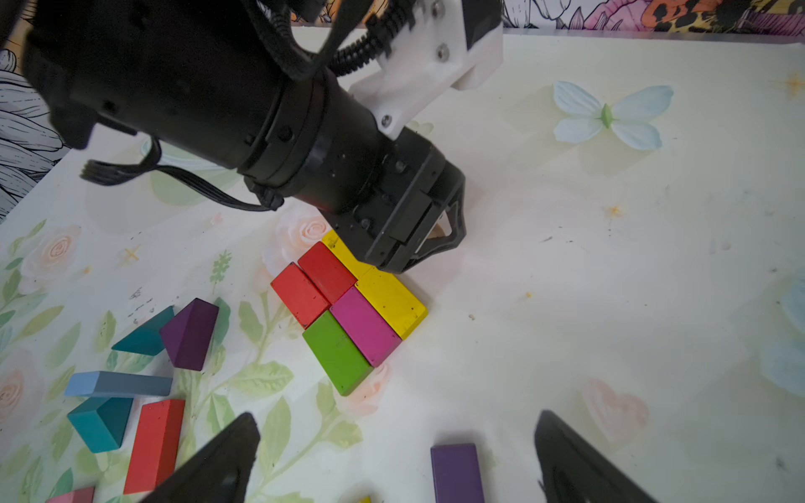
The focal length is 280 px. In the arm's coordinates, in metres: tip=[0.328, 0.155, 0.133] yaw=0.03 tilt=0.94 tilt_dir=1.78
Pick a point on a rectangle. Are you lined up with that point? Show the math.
Rectangle: pixel (364, 325)
Spot straight below the gripper: (435, 416)
Offset right in the image: about -0.053 m
Offset up in the image: about 0.061 m
Image right, in the arm's axes = (cos(yaw), sin(yaw)) = (cos(0.03), sin(0.03)) = (1.000, 0.030)
Image up, in the arm's axes = (-sin(yaw), cos(yaw)) = (-0.030, 1.000)
Move = offset right * image right + offset up * image up = -0.053 * (1.000, 0.030) + 0.061 * (-0.030, 1.000) = (-0.055, 0.059) m
Goal = tip + move = (0.328, 0.155) + (-0.055, 0.059) = (0.273, 0.214) m
Length of the move = sqrt((-0.055)^2 + 0.059^2) = 0.081 m
Lined up (within 0.02 m)? 0.081 >= 0.02, so no
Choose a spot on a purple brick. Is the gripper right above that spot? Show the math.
Purple brick: pixel (185, 334)
Spot straight below the gripper: (435, 416)
Offset right in the image: about -0.214 m
Offset up in the image: about 0.057 m
Image right, in the arm's axes = (cos(yaw), sin(yaw)) = (cos(0.03), sin(0.03)) = (1.000, 0.030)
Image up, in the arm's axes = (-sin(yaw), cos(yaw)) = (-0.030, 1.000)
Move = offset right * image right + offset up * image up = -0.214 * (1.000, 0.030) + 0.057 * (-0.030, 1.000) = (-0.216, 0.051) m
Goal = tip + move = (0.328, 0.155) + (-0.216, 0.051) = (0.112, 0.206) m
Length of the move = sqrt((-0.216)^2 + 0.051^2) = 0.222 m
Lined up (within 0.02 m)? 0.222 >= 0.02, so no
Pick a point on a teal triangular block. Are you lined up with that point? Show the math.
Teal triangular block: pixel (144, 341)
Spot straight below the gripper: (435, 416)
Offset right in the image: about -0.262 m
Offset up in the image: about 0.053 m
Image right, in the arm's axes = (cos(yaw), sin(yaw)) = (cos(0.03), sin(0.03)) = (1.000, 0.030)
Image up, in the arm's axes = (-sin(yaw), cos(yaw)) = (-0.030, 1.000)
Move = offset right * image right + offset up * image up = -0.262 * (1.000, 0.030) + 0.053 * (-0.030, 1.000) = (-0.264, 0.045) m
Goal = tip + move = (0.328, 0.155) + (-0.264, 0.045) = (0.064, 0.200) m
Length of the move = sqrt((-0.264)^2 + 0.045^2) = 0.268 m
Lined up (within 0.02 m)? 0.268 >= 0.02, so no
